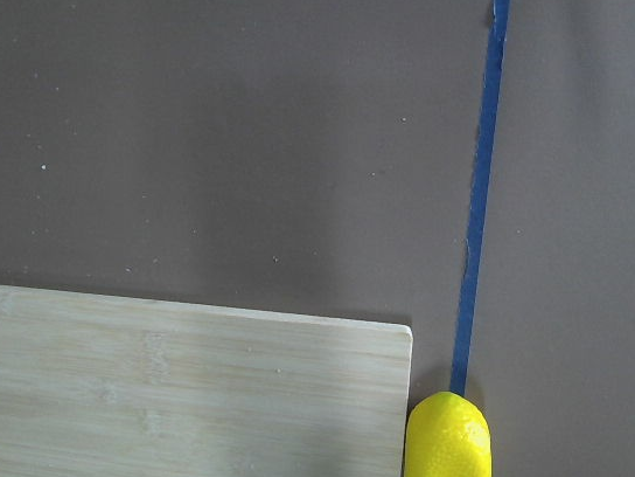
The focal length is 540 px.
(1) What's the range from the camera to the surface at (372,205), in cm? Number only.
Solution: 35.1
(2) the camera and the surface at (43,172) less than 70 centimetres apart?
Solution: yes
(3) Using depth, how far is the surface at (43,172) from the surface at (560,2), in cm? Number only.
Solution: 35.4
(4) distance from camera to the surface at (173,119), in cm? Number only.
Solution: 35.9
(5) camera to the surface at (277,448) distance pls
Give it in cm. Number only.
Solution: 36.9
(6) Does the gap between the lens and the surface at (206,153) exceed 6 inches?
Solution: yes
